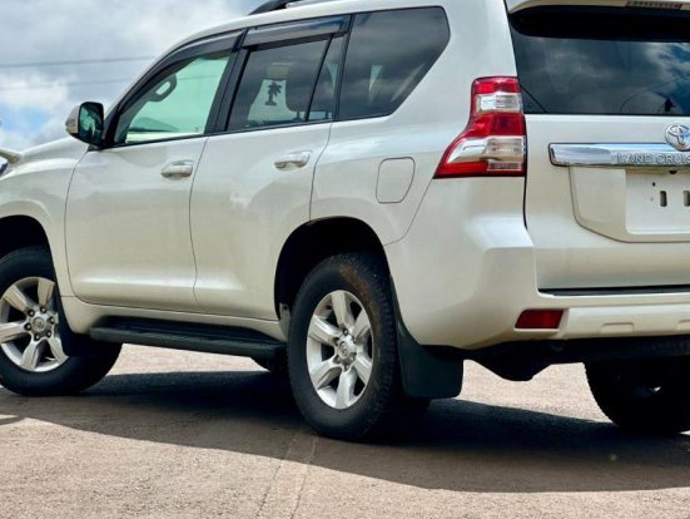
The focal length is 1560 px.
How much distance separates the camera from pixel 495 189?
6834 mm

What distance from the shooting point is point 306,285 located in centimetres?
780

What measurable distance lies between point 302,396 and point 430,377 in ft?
3.19

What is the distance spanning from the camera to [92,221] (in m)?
9.36

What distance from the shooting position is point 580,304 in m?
6.89

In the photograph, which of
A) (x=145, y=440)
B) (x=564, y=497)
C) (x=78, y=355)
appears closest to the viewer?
(x=564, y=497)

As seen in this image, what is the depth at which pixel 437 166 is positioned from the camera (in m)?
6.96

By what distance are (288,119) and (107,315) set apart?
199 centimetres

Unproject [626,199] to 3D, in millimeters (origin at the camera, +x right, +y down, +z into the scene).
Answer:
(1286, -272, 7062)

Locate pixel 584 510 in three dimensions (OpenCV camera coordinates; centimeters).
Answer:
(96, 101, 621)

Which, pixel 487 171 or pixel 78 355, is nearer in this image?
pixel 487 171

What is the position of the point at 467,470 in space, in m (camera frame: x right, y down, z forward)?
(0.56, 0.97, 7.11)

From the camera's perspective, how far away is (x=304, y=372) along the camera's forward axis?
785cm

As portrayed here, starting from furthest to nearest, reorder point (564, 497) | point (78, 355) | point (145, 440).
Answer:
1. point (78, 355)
2. point (145, 440)
3. point (564, 497)

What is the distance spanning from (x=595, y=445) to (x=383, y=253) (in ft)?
5.42

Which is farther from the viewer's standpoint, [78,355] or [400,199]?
[78,355]

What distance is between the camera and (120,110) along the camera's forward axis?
31.1ft

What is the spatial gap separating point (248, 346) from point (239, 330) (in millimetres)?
285

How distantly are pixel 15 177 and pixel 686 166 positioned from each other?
182 inches

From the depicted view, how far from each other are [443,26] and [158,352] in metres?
7.01

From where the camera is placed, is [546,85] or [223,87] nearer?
[546,85]

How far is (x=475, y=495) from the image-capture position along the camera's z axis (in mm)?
6479

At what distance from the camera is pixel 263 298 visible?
813cm
